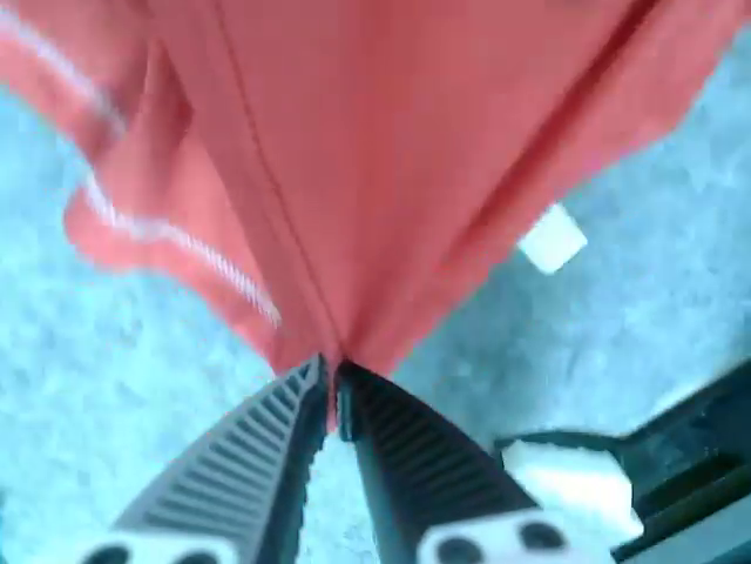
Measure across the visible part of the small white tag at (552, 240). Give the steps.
Actual size ≈ 1.9 cm
Edges: (531, 262), (573, 220)
Size in the image = sqrt((573 - 531)^2 + (262 - 220)^2) = 59 px
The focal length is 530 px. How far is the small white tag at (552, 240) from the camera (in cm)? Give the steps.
Depth = focal length * actual size / size in the image = 530 * 1.9 / 59 = 17.1 cm
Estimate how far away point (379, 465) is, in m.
0.095
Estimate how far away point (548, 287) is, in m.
0.190
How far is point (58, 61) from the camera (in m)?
0.133
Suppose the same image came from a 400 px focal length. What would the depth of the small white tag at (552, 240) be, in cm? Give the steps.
Depth = focal length * actual size / size in the image = 400 * 1.9 / 59 = 12.9 cm
